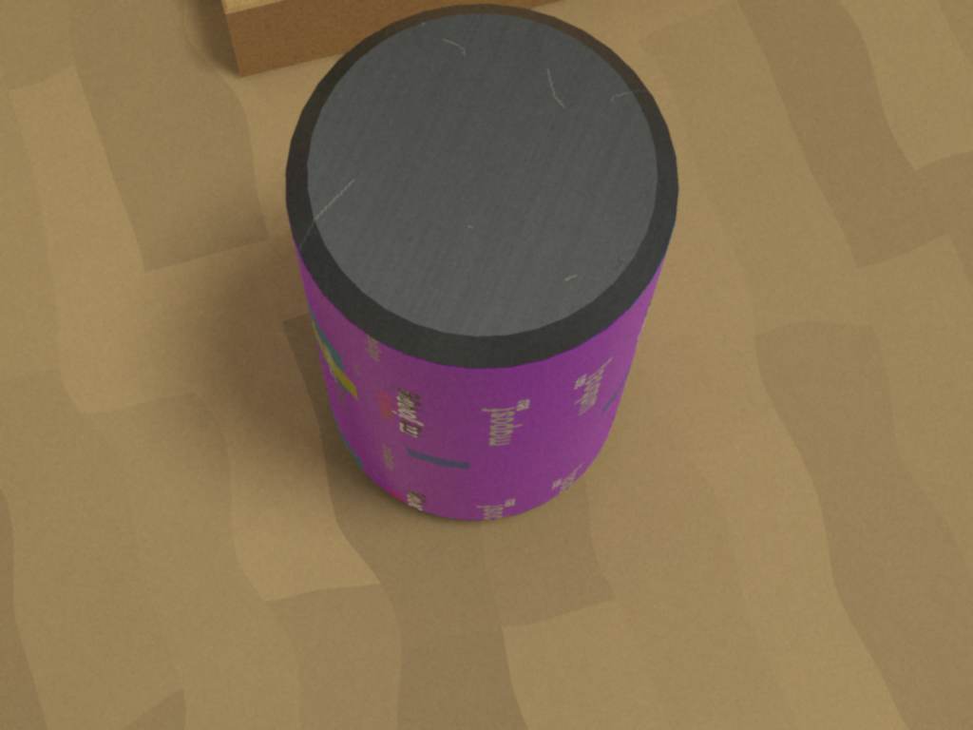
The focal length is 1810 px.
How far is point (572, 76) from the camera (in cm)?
30.5
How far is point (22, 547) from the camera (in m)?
0.40
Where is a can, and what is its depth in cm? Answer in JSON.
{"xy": [479, 250], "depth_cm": 29.5}
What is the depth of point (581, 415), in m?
0.34
